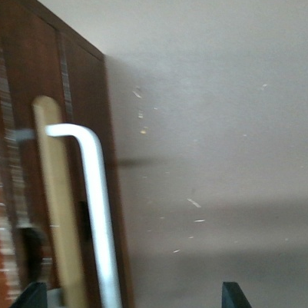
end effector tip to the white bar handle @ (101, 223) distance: 2.2 inches
